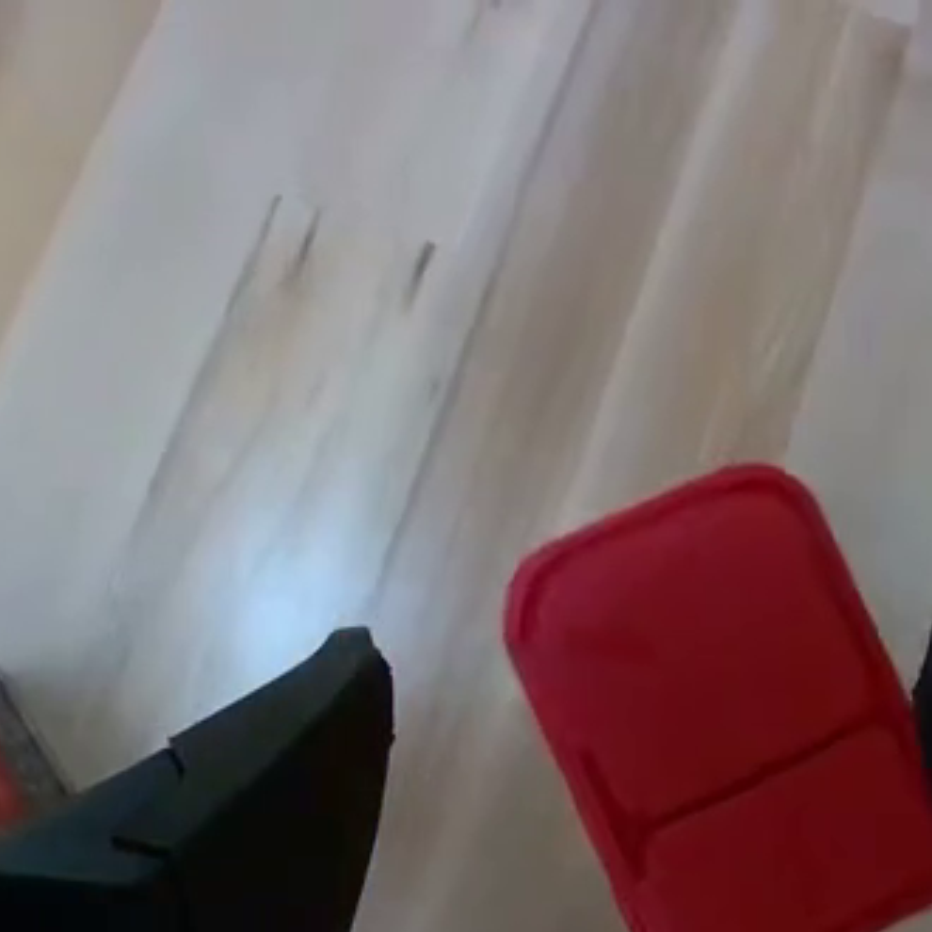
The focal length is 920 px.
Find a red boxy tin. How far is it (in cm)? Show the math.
Location: (701, 659)
Opposite edges: (577, 804), (890, 666)
Size in the image = √((890 - 577)² + (804 - 666)²) = 342 px
Actual size ≈ 4.7 cm
Distance from the camera = focal length · actual size / size in the image = 920 · 4.7 / 342 = 12.6 cm
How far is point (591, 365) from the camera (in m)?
0.22
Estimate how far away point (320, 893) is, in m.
0.08
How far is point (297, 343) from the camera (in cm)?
21.0
